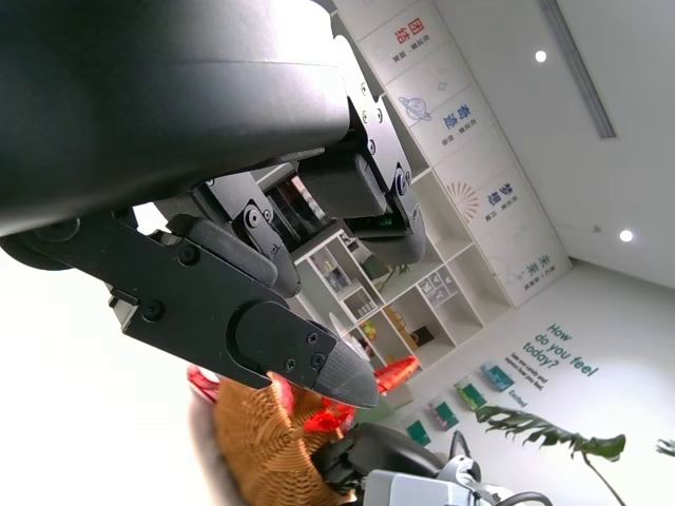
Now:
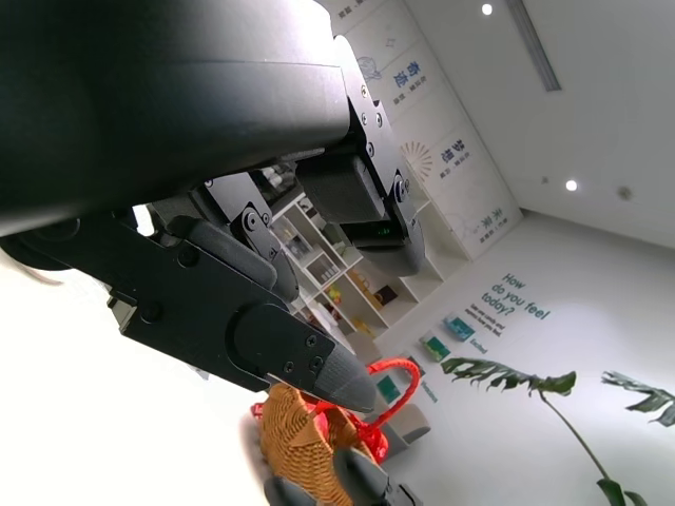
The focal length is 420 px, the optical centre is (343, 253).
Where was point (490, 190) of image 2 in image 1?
[538, 236]
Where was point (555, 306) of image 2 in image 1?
[604, 362]
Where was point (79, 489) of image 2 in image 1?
[82, 462]
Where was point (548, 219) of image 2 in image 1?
[600, 270]
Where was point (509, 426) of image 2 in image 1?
[548, 490]
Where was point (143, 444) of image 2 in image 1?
[153, 434]
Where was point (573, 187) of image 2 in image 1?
[628, 237]
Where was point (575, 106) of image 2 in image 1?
[631, 154]
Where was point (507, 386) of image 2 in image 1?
[546, 442]
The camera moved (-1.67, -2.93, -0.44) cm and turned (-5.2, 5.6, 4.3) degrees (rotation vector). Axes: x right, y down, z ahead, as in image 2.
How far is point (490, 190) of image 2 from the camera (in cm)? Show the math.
Match in image 1: (538, 236)
Lens distortion: small
Without the rotation = (538, 236) rotated by (5.2, -5.6, -4.3) degrees = (489, 186)
Shift in y = 186 - 190 = -4 px, too small to triangulate
Depth: about 378.2 cm
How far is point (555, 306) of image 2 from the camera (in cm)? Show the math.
Match in image 1: (604, 362)
Lens distortion: small
Without the rotation = (604, 362) rotated by (5.2, -5.6, -4.3) degrees = (552, 301)
Shift in y = 301 - 306 = -5 px, too small to triangulate
Depth: about 298.1 cm
